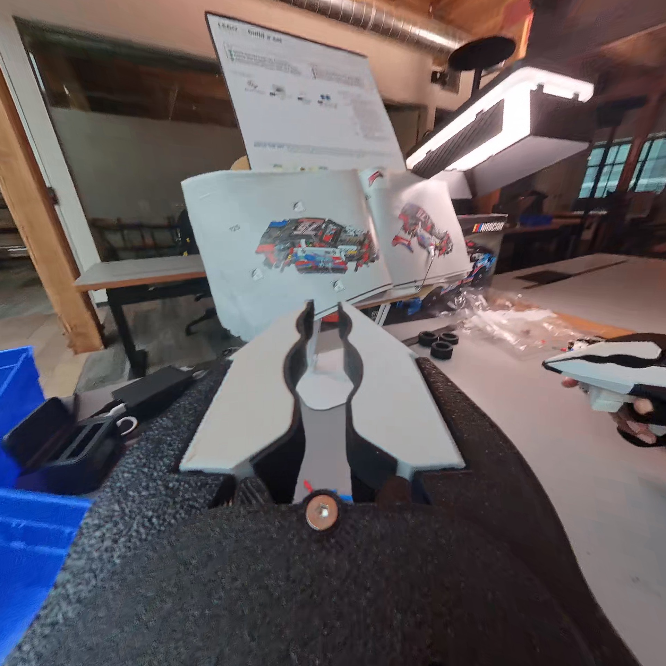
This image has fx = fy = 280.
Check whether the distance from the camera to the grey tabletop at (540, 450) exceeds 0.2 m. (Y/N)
Y
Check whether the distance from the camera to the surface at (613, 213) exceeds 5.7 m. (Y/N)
N
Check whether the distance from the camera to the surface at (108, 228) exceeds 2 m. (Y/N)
Y
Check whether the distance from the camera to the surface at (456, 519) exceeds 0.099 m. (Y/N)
N
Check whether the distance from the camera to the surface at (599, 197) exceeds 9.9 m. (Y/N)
N
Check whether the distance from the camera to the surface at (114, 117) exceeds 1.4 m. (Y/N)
Y
